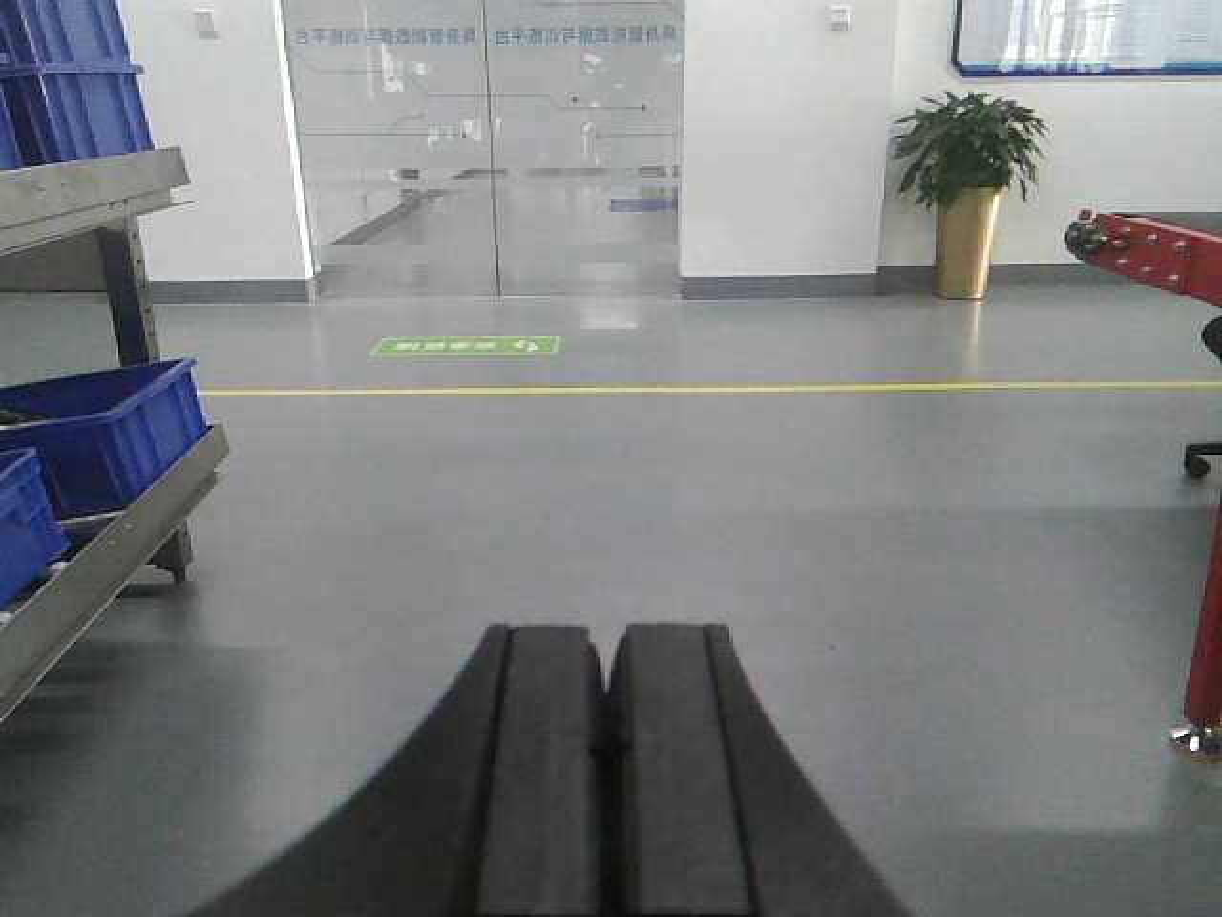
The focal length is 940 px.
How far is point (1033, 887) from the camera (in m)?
1.247
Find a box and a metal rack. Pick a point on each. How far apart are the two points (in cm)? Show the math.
Box: pixel (31, 539), depth ≈ 133.4 cm
Metal rack: pixel (69, 230), depth ≈ 143.7 cm
Offset across the image ≈ 45.4 cm
Depth offset = 143.7 - 133.4 = 10.3 cm
Total distance = √(offset across the image² + depth offset²) = √(45.4² + 10.3²) = 46.6 cm
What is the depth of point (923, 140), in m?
4.274
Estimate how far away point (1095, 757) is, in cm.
147.9
